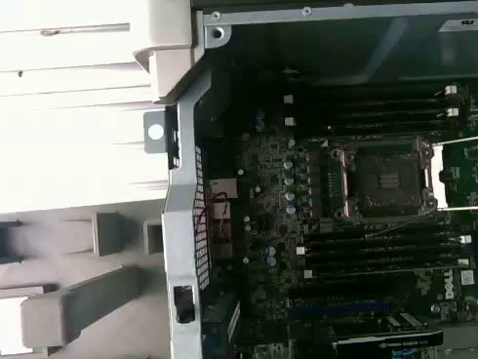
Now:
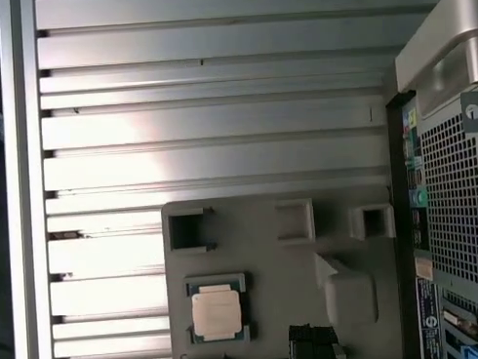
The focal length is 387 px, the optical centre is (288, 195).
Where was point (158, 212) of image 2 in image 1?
out of view
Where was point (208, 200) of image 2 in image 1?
[16, 213]
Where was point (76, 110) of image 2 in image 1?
out of view
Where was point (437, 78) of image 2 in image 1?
hidden
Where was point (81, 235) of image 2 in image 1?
out of view
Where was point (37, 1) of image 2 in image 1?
out of view
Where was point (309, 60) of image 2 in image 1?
[123, 73]
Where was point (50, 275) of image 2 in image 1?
out of view
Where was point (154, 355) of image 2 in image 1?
out of view
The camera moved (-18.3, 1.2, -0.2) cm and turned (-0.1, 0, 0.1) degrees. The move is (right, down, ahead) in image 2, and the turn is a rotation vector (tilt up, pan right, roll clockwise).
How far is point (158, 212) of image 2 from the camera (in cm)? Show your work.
Same point in image 1: out of view, so can't triangulate
Estimated depth ≈ 37.1 cm
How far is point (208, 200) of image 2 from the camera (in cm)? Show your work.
Same point in image 1: (16, 213)
Lens distortion: small
With the camera's turn undone = (16, 213) rotated by (0.1, 0, -0.1) degrees = (16, 213)
Disparity in x = 16 − 208 = -192 px
Pixels from centre = 16 − 288 = -272 px
Depth = (focal length × move right − pixels from centre × move ahead) / disparity = (387 × (-18.3) − (-272) × (-0.2)) / (-192) = (-7082.1 − 54.4) / (-192) = -7136.5 / (-192) = 37.2 cm
